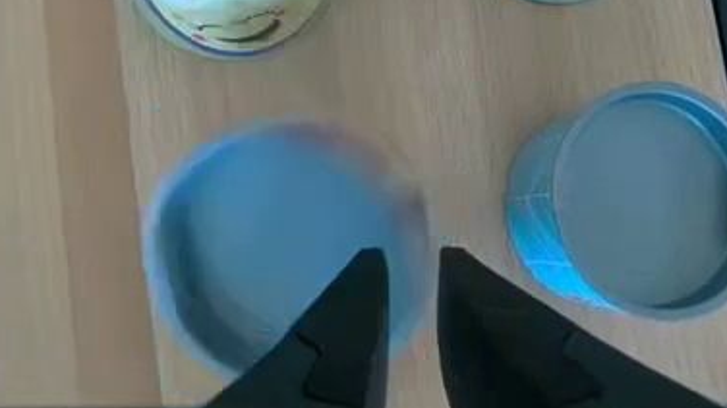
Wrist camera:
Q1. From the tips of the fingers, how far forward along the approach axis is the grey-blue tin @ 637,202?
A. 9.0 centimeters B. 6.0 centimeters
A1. B. 6.0 centimeters

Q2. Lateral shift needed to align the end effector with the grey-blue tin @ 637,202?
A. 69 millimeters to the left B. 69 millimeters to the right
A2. B. 69 millimeters to the right

